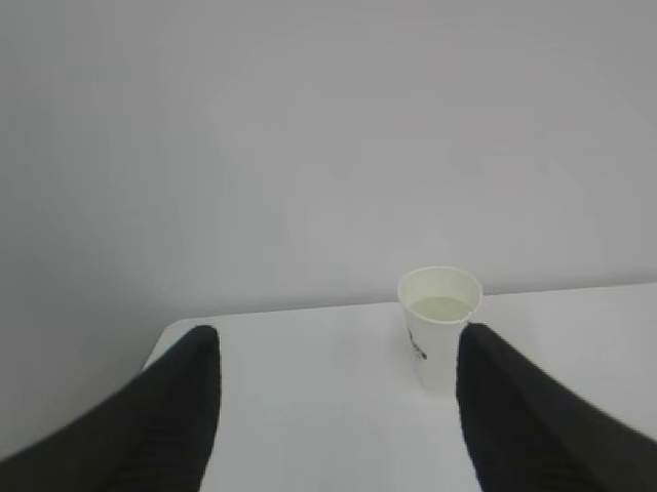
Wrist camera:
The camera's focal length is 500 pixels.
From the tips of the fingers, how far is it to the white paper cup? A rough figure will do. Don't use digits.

Thirty-six centimetres.

